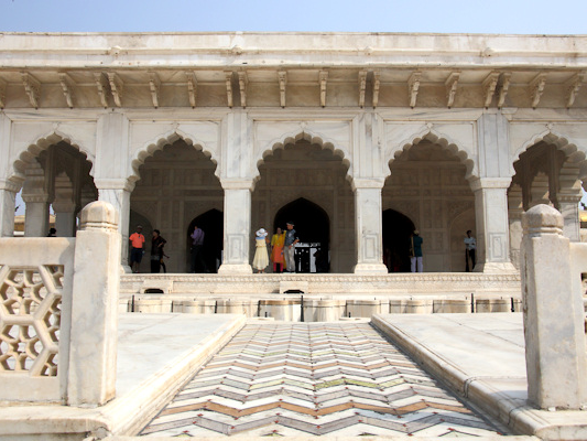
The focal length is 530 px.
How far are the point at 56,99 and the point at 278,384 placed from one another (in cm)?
839

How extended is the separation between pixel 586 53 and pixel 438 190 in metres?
4.58

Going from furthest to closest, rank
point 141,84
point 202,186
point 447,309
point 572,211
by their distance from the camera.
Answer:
point 202,186, point 572,211, point 141,84, point 447,309

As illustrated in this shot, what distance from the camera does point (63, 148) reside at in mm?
11726

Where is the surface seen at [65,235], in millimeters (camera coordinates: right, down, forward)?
(-4909, 321, 11498)

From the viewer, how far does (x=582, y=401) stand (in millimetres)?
1901

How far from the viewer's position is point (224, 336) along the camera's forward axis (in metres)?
3.96

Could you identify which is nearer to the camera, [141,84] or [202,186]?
[141,84]

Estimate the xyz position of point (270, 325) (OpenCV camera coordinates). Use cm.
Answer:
(-23, 105, 532)

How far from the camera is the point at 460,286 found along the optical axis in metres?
8.69

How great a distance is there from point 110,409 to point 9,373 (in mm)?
426

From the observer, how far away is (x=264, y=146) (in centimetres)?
937

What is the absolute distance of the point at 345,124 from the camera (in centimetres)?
941

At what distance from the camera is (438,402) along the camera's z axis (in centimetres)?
225

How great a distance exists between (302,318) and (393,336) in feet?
7.64

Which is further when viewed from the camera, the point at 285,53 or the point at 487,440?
the point at 285,53

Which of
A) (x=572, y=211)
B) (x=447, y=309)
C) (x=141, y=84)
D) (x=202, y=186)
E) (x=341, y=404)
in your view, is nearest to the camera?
(x=341, y=404)

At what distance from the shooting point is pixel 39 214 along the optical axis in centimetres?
1129

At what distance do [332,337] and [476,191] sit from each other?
618cm

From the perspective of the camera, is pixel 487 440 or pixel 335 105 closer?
pixel 487 440

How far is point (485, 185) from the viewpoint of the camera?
9.18m

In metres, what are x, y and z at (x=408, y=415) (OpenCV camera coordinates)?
(0.45, 0.76, 2.06)

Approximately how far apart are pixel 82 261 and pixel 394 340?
8.79 feet
